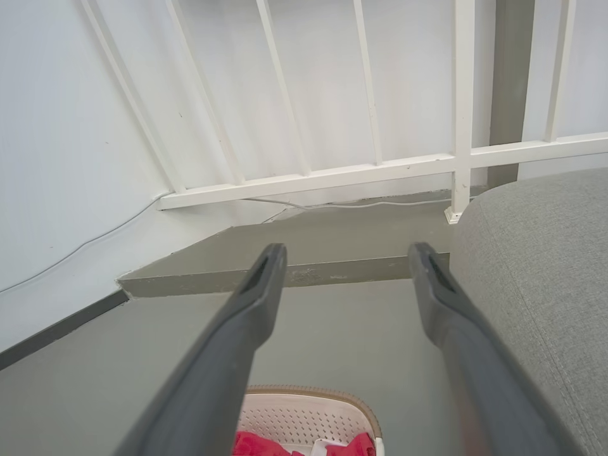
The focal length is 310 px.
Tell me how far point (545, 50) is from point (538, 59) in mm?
24

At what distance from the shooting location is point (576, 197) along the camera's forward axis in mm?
319

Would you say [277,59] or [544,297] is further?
[277,59]

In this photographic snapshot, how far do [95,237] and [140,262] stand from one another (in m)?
0.14

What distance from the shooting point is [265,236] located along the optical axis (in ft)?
3.13

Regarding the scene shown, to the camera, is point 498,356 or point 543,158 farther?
point 543,158

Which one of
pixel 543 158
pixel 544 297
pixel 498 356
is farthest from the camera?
pixel 543 158

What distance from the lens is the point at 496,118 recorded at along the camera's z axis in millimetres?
822

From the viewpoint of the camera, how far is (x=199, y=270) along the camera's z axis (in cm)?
88.1

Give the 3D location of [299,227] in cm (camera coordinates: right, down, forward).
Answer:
(-1.0, -0.1, 94.7)

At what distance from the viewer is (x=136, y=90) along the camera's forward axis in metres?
0.78

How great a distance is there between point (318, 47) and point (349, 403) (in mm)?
851

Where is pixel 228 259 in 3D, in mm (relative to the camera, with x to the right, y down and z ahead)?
(-210, 88, 899)

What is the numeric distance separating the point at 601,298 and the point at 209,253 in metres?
0.90

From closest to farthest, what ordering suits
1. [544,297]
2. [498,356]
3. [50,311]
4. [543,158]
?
[498,356] → [544,297] → [543,158] → [50,311]

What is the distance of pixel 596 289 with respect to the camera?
22.5cm

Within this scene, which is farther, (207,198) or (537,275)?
(207,198)

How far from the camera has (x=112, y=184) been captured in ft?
2.79

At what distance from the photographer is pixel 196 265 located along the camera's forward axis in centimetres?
91.1

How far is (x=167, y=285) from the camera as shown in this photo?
36.21 inches

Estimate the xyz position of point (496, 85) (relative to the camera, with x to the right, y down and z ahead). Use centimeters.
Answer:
(52.0, -38.7, 78.0)

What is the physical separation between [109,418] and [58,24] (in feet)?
2.74
